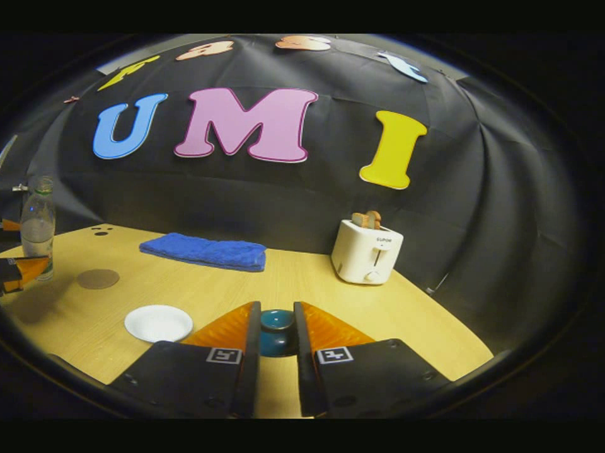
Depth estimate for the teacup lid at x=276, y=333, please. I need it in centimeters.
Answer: 10.6 cm.
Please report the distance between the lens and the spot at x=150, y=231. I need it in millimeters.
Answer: 521 mm.
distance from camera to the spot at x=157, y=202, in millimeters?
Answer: 479 mm.
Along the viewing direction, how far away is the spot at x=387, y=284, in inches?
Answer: 18.2 in.
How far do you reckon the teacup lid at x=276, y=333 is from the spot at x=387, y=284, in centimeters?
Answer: 44.7 cm.
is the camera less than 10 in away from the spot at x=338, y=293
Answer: No.
